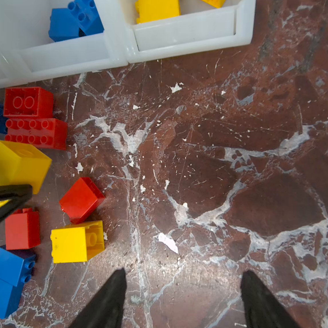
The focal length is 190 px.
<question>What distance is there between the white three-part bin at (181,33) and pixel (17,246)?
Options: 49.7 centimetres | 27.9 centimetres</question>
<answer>27.9 centimetres</answer>
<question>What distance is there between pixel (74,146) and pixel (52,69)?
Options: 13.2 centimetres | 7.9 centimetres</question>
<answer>7.9 centimetres</answer>
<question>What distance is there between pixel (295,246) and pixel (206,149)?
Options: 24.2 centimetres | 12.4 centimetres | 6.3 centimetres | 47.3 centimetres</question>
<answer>12.4 centimetres</answer>
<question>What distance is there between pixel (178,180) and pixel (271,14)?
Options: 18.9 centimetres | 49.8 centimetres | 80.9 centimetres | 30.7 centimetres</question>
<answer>18.9 centimetres</answer>
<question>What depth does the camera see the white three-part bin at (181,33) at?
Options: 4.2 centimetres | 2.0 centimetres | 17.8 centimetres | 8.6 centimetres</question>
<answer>17.8 centimetres</answer>
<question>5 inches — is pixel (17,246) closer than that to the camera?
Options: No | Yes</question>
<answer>No</answer>
